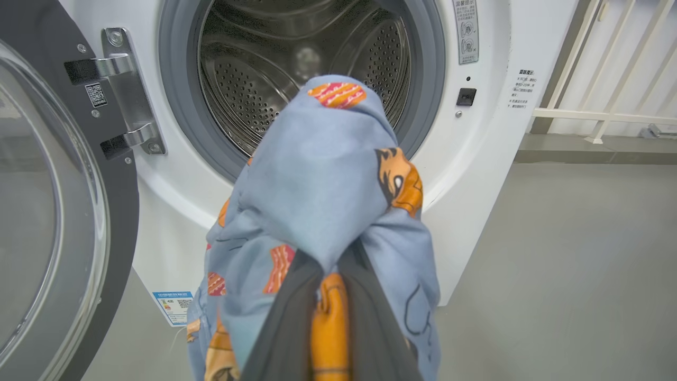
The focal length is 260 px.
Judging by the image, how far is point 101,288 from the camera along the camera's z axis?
170mm

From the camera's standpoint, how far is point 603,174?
3.616ft

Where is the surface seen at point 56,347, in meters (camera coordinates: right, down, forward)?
(-0.174, 0.101, 0.150)

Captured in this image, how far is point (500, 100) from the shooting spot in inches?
12.18

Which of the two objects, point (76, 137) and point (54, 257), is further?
point (54, 257)

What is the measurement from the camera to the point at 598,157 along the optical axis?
47.59 inches

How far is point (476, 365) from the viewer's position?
456 mm

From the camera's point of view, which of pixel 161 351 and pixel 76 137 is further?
pixel 161 351

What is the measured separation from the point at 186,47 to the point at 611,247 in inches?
43.45

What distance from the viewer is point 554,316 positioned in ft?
1.769

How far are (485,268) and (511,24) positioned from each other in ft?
1.865

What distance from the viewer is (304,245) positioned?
75mm

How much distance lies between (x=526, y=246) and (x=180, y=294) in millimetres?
837

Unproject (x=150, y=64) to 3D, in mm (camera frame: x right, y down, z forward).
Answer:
(-192, -124, 261)

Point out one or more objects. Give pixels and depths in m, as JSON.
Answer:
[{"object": "QR sticker", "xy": [95, 95], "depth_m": 0.220}]

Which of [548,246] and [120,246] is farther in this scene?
[548,246]

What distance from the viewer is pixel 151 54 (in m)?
0.256

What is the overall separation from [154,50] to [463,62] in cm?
33.3
